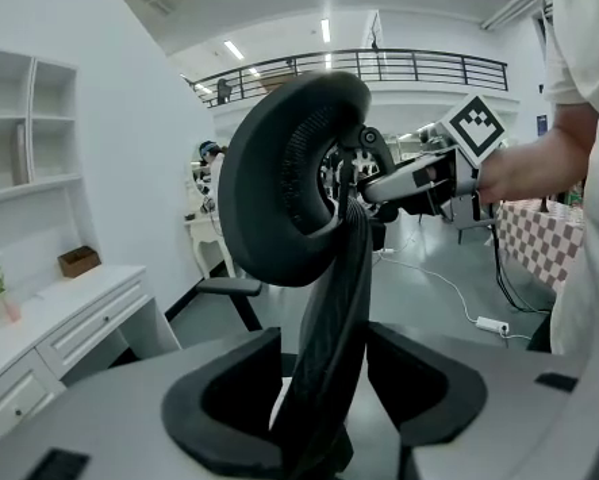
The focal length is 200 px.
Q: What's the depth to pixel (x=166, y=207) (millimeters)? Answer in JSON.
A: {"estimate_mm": 1759}
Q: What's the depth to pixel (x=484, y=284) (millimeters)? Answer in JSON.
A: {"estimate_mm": 1439}
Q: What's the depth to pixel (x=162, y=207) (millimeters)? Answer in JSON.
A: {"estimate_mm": 1706}
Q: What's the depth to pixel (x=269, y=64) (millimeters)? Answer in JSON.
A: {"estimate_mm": 3873}
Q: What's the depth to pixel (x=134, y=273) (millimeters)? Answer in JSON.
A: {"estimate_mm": 842}
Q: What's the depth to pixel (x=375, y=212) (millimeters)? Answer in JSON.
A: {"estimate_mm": 269}
